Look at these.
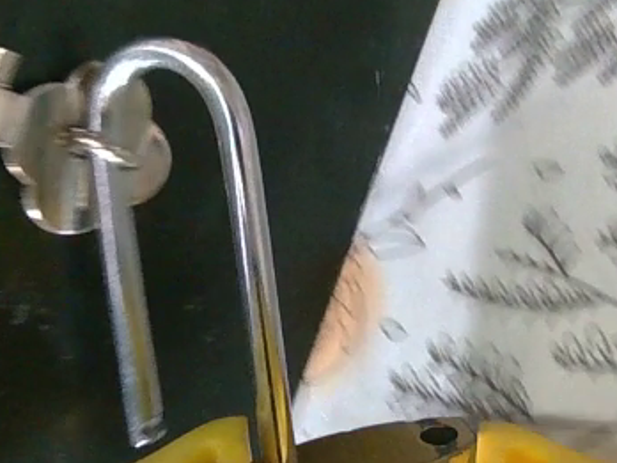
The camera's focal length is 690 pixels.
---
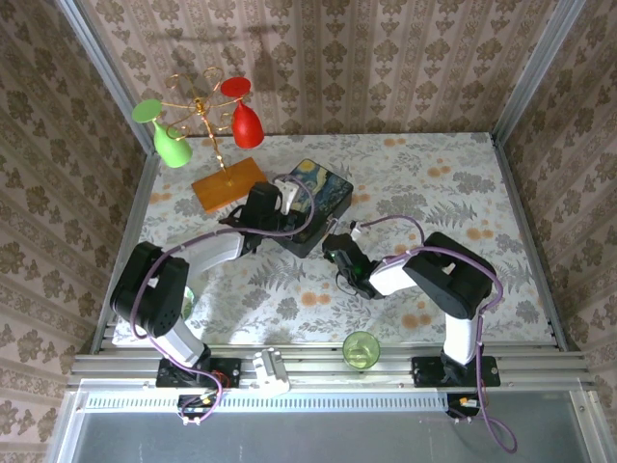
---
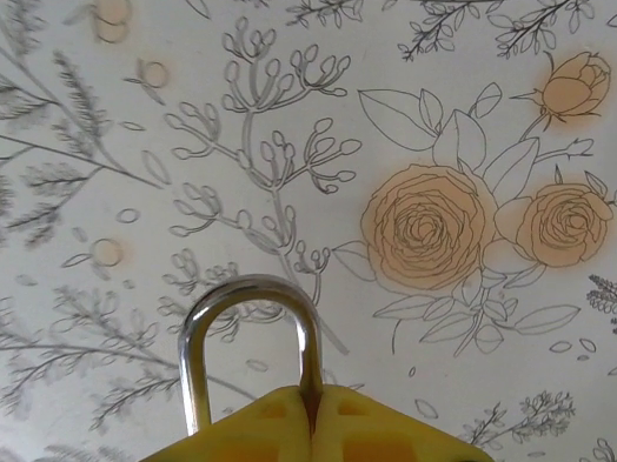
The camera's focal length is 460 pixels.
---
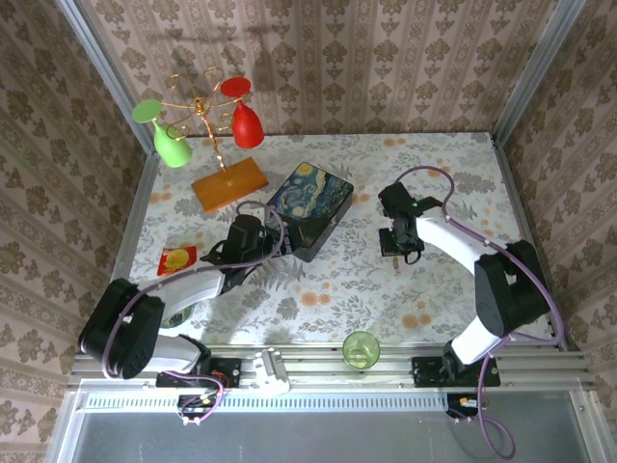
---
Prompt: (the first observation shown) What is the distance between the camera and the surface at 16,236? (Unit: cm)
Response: That's 8.7cm.

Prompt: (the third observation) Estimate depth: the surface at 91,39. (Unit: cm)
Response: It's about 12.6cm away.

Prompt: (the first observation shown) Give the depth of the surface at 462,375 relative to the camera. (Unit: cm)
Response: The camera is 11.0cm from the surface at 462,375.

